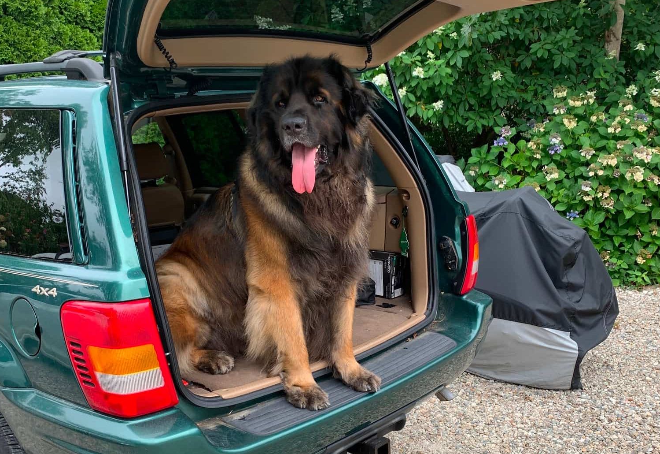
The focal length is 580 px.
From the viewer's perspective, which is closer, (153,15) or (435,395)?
(153,15)

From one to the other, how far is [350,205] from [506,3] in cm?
111

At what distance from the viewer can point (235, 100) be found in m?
2.80

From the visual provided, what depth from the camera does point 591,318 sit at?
3.74 m

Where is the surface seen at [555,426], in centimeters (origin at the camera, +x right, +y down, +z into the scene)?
(134, 118, 341)

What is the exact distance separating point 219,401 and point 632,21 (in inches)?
248

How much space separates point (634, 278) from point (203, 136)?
4286 mm

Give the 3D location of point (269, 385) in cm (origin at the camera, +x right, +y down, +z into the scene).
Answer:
(-24, 61, 223)

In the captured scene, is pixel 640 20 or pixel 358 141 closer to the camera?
pixel 358 141

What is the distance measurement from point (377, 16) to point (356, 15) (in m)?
0.11

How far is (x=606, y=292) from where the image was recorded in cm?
384

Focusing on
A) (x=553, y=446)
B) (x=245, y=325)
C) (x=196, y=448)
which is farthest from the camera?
(x=553, y=446)

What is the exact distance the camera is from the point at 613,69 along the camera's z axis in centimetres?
599

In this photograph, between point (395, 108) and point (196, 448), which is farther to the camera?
point (395, 108)

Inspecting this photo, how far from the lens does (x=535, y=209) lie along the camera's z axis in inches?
151

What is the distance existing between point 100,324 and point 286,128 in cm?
108

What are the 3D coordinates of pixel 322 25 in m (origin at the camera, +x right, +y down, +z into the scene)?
(-0.03, -0.95, 2.71)

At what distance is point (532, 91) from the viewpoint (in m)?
6.16

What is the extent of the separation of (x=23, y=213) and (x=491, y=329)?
281 cm

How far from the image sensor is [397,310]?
317cm

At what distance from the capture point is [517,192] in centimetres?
394

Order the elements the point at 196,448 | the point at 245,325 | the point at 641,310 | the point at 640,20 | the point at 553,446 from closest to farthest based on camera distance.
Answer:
1. the point at 196,448
2. the point at 245,325
3. the point at 553,446
4. the point at 641,310
5. the point at 640,20

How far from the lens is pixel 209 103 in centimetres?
267
